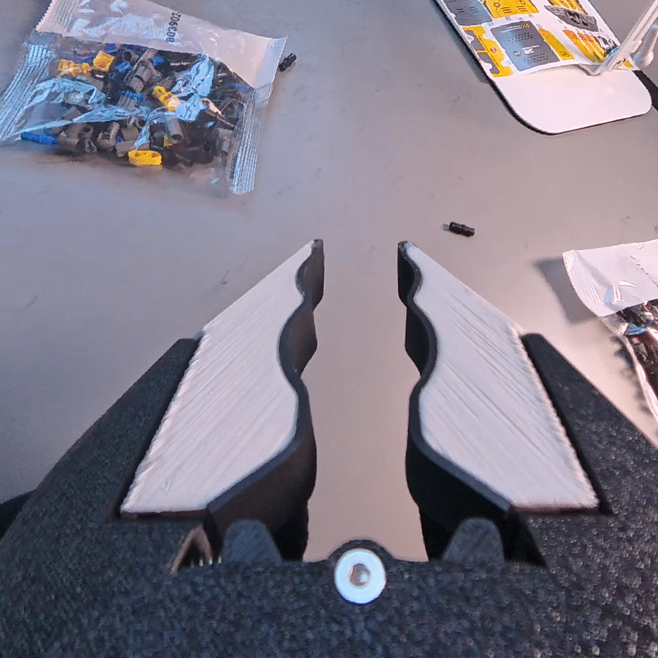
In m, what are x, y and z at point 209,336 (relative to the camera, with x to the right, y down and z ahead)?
(-0.025, 0.001, 0.098)

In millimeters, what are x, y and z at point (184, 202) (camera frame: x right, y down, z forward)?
(-75, -69, 237)

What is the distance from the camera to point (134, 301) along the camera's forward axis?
0.214 m

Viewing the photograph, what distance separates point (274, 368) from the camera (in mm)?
89

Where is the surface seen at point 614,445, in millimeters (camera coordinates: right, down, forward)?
(47, 19, 70)

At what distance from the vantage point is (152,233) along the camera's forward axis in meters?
0.228

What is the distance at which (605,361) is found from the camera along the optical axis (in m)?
0.258

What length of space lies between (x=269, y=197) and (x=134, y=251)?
7.6 cm

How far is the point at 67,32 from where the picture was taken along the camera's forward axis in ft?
0.808

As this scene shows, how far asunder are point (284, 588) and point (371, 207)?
23.4 cm

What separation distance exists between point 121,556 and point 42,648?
0.035ft

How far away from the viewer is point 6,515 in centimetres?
16.8

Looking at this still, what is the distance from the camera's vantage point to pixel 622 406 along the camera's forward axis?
24.9 centimetres

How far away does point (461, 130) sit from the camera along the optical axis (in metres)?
0.302

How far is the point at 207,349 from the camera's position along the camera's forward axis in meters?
0.094

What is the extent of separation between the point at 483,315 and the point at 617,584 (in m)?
0.056
